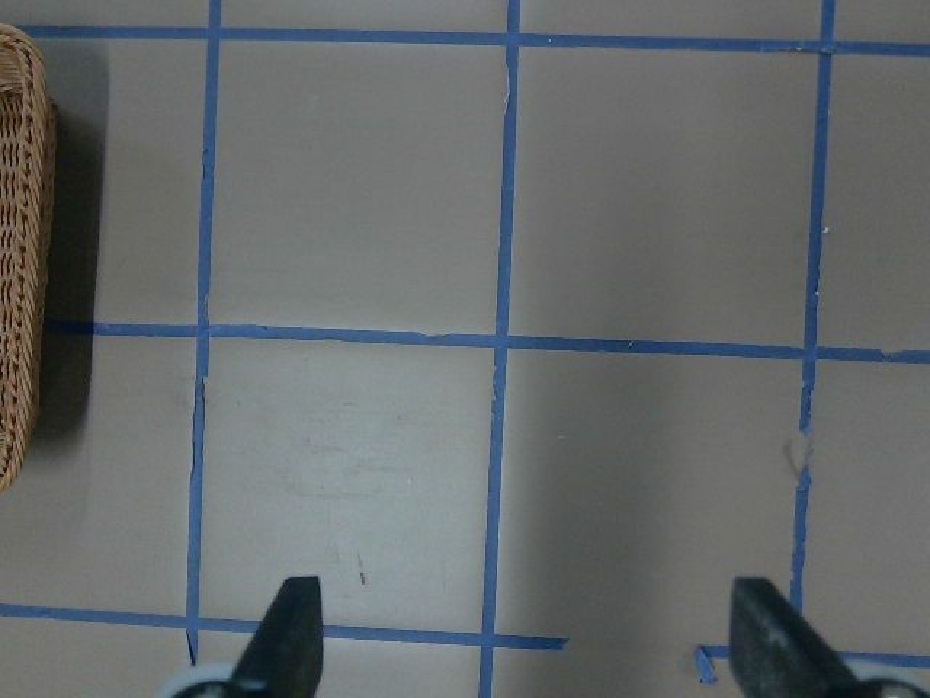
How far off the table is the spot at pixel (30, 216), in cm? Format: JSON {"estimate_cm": 5}
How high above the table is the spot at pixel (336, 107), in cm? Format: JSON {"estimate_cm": 0}
